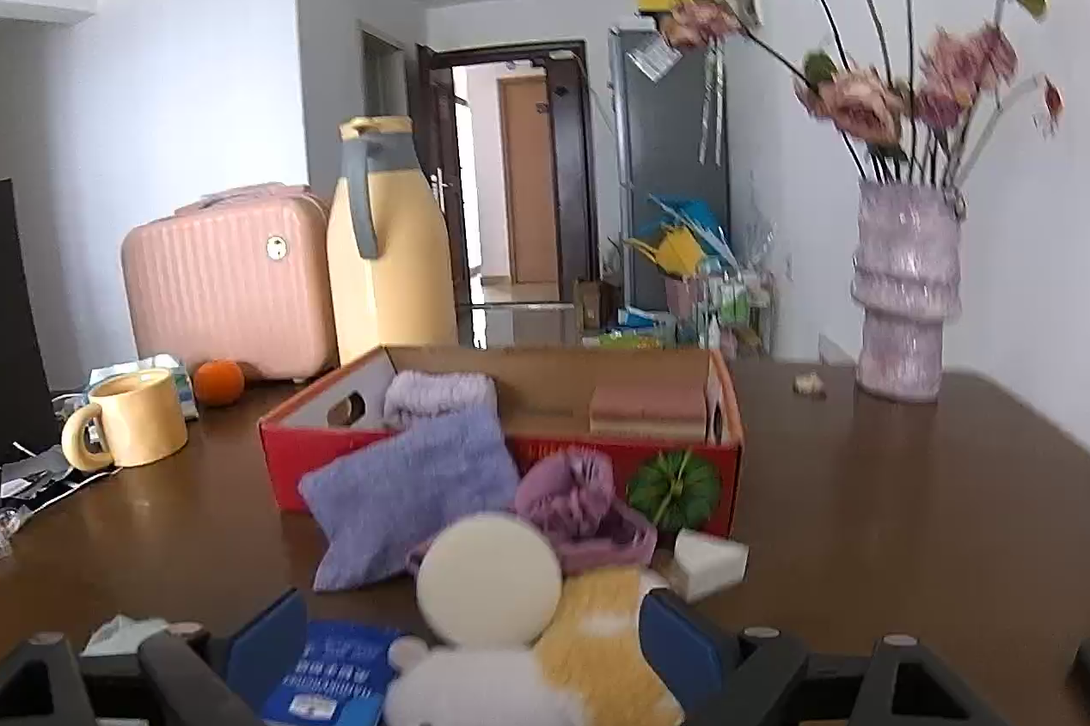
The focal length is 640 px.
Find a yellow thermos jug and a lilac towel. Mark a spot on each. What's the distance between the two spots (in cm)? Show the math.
Yellow thermos jug: pixel (385, 239), depth ≈ 64.2 cm
Lilac towel: pixel (389, 495), depth ≈ 37.4 cm
Difference across the image ≈ 24.7 cm
Depth difference = 64.2 - 37.4 = 26.8 cm
Straight-line distance = √(difference across the image² + depth difference²) = √(24.7² + 26.8²) = 36.4 cm
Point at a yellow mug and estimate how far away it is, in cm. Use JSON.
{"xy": [137, 413], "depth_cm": 56.3}
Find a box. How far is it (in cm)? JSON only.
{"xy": [548, 387], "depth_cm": 61.1}
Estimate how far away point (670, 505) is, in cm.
38.5
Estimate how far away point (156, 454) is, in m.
0.584
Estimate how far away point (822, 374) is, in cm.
69.6
